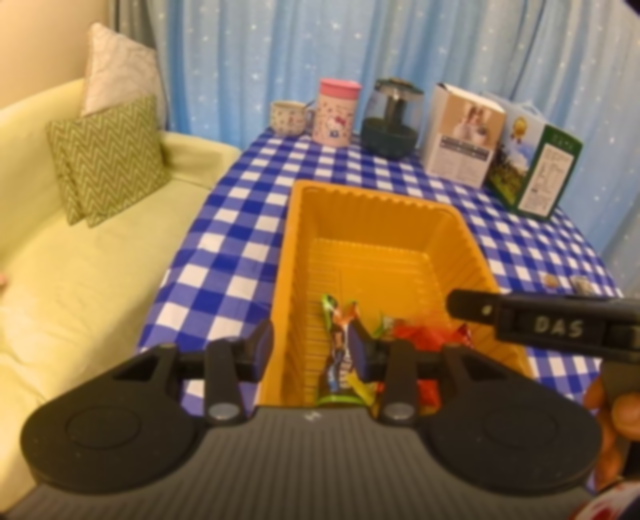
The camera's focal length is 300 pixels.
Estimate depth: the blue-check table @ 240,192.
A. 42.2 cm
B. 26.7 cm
A.
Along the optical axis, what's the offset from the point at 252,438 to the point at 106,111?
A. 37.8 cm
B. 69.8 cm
B.
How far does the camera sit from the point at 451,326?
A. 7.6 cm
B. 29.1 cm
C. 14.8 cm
B.
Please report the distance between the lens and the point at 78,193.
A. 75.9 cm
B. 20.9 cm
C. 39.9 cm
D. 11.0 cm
A.
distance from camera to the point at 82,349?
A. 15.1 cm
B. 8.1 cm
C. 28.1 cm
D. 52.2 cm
D.
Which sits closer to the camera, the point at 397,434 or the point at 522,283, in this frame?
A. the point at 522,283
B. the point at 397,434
B.
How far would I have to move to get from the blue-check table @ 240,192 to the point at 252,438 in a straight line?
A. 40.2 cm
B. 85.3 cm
A.
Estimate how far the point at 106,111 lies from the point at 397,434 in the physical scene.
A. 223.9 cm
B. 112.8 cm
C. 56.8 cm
B.
